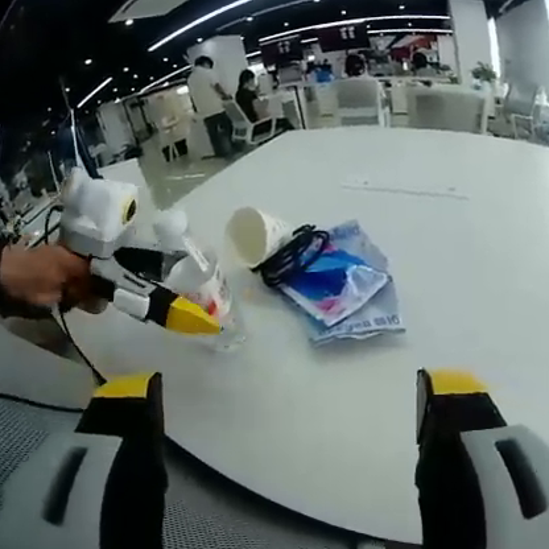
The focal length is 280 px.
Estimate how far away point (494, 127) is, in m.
2.017
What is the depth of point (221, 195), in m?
0.715
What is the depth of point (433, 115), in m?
1.177
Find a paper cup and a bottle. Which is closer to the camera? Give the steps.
Paper cup: pixel (258, 234), depth ≈ 34.7 cm
Bottle: pixel (195, 277), depth ≈ 25.8 cm
Depths: 25.8 < 34.7
Closer to the camera: bottle
